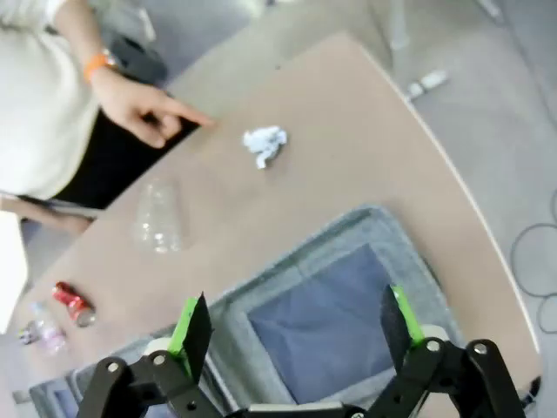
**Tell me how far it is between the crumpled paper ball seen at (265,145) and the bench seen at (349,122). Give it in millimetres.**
125 mm or so.

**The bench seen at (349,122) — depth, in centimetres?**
About 43.0 cm.

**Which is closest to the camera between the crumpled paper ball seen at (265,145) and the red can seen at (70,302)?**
The crumpled paper ball is in front.

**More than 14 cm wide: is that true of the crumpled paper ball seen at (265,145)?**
Nope

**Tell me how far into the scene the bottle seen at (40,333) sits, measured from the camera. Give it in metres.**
Somewhere near 0.609 m.

